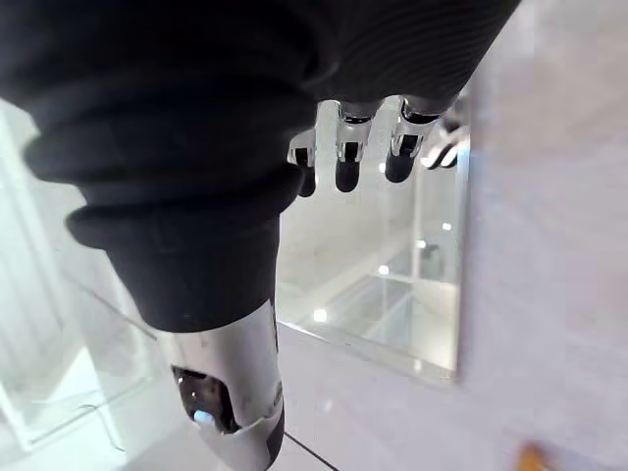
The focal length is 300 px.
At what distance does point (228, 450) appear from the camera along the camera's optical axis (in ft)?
0.256

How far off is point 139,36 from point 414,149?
0.482ft

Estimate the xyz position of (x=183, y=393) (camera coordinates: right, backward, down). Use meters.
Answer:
(-0.030, -0.072, 0.036)

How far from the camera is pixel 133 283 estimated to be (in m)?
0.057

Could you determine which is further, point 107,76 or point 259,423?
point 259,423

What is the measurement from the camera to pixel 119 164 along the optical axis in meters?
0.043

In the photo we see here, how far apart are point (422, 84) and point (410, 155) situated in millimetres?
89

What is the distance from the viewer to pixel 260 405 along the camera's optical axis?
7.6 cm

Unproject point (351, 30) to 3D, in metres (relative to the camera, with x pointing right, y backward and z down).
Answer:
(0.008, -0.052, -0.038)

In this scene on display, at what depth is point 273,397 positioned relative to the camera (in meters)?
0.079

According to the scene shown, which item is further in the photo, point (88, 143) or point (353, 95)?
point (353, 95)

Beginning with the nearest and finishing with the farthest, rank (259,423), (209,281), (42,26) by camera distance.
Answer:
(42,26)
(209,281)
(259,423)

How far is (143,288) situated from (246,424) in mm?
44

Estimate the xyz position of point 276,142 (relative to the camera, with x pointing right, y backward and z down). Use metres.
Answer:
(-0.006, -0.056, -0.020)

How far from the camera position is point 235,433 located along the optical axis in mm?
75

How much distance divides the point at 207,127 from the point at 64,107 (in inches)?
0.72

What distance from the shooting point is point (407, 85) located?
7.5 cm

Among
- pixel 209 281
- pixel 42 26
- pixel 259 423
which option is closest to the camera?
pixel 42 26

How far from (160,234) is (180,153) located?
1.4cm

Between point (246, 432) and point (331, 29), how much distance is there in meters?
0.090

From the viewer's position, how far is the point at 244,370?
0.070m

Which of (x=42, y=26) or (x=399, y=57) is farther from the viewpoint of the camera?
(x=399, y=57)

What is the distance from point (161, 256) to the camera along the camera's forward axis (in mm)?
52
